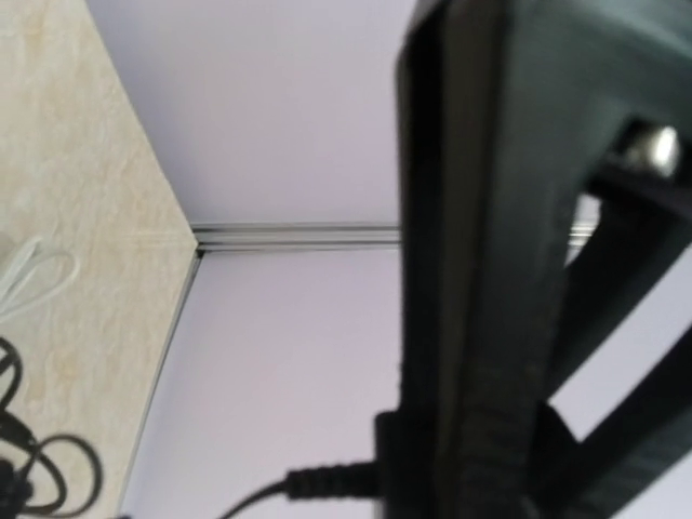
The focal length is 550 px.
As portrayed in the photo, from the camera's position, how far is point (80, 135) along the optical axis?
516mm

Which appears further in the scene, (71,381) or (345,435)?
(345,435)

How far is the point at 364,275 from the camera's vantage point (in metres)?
0.781

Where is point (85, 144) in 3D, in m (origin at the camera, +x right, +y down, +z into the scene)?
(-0.259, -0.118, 0.526)

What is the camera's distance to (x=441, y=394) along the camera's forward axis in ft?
0.208

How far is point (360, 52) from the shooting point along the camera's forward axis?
22.96 inches

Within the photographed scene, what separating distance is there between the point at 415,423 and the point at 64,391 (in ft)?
1.627

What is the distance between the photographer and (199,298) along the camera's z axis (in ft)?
2.605

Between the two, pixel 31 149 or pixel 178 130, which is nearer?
pixel 31 149

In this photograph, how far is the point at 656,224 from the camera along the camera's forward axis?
95 mm

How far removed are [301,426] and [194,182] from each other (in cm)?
37.2

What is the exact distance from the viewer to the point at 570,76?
0.040 m

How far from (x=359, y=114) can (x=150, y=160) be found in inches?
10.40

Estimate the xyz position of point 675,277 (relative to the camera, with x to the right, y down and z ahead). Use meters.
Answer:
(0.469, 0.024, 0.703)

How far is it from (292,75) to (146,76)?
18.1 centimetres

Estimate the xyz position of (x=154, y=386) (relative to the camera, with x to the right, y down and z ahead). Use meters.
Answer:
(-0.241, 0.164, 0.684)

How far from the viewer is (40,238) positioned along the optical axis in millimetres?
455

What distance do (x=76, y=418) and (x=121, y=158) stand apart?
0.945ft

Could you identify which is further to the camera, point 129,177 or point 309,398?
point 309,398

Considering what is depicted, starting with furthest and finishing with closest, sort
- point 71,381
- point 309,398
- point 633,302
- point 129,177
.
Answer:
point 309,398 > point 129,177 > point 71,381 > point 633,302

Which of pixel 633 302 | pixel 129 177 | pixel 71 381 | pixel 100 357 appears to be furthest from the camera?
pixel 129 177

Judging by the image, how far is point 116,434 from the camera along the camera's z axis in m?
0.574

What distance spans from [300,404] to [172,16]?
0.477 metres
